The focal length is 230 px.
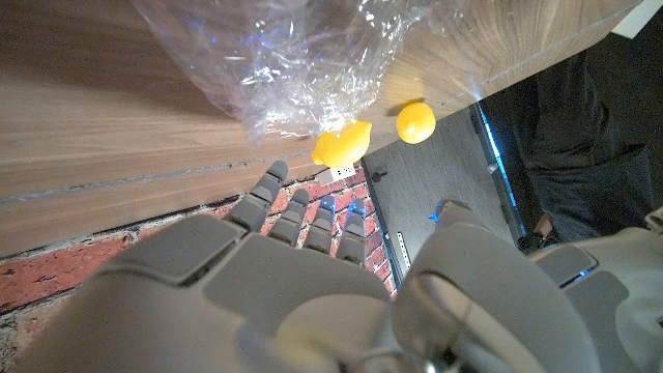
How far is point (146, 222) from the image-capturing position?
44.7 cm

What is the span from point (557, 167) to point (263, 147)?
139.4cm

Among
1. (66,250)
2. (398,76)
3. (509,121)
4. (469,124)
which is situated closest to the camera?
(398,76)

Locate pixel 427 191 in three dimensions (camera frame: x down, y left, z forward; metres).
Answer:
(-0.026, -0.773, 1.948)

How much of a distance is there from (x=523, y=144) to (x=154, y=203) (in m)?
1.726

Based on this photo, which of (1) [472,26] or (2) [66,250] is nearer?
(1) [472,26]

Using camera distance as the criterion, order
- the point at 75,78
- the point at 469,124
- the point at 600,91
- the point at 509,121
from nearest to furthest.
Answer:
the point at 75,78 → the point at 600,91 → the point at 509,121 → the point at 469,124

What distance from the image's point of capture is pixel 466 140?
5.602 feet

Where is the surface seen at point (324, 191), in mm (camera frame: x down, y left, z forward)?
(-11, 41, 852)

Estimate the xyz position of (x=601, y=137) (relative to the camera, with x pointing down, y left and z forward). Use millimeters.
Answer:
(-214, -1077, 935)

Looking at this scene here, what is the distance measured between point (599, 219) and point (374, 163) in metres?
1.463

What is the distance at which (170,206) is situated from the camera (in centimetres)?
42.4

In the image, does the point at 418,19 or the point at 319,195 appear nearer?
the point at 418,19

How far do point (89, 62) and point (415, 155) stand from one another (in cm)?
202.3

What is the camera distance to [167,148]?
0.199 m

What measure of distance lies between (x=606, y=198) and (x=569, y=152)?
216 mm

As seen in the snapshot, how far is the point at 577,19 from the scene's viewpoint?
28.5cm

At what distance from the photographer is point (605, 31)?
0.406m

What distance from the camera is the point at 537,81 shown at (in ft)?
3.821

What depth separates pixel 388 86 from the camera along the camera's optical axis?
0.261 m

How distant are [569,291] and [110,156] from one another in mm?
346

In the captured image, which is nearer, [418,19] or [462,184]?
[418,19]

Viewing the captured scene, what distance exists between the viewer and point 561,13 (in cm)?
24.8
